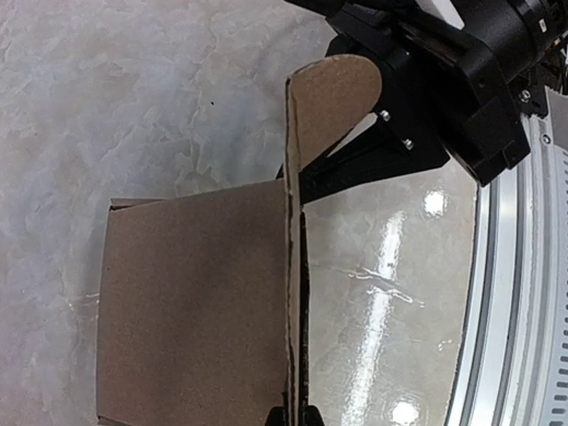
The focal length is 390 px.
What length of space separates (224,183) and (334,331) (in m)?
0.12

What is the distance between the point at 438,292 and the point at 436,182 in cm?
8.4

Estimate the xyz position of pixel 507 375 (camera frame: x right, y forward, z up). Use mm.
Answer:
(166, 236, -119)

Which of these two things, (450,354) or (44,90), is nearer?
(450,354)

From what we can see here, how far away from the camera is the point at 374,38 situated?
140mm

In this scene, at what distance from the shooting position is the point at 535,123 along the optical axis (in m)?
0.31

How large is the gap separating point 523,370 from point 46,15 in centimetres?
52.3

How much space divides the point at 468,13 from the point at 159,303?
6.65 inches

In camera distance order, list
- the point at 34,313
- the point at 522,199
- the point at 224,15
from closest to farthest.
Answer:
the point at 34,313 → the point at 522,199 → the point at 224,15

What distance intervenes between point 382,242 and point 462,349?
0.10 metres

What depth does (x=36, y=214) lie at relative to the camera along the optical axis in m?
0.24

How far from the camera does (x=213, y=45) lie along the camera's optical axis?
0.30 metres

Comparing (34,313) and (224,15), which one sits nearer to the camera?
(34,313)

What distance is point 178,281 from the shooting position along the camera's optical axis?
0.489 feet

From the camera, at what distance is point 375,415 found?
0.22 meters

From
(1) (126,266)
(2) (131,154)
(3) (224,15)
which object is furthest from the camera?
(3) (224,15)

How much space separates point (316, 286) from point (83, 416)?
0.18m

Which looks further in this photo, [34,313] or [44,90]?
[44,90]

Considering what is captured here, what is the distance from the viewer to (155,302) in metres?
0.15

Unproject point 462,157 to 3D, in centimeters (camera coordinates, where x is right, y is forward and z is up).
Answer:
(7.4, 14.8, 2.4)

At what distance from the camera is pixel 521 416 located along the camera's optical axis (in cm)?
22.5

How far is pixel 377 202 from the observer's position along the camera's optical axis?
269 millimetres

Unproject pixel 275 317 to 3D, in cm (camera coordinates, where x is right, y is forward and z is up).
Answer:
(-0.3, 12.8, -3.5)
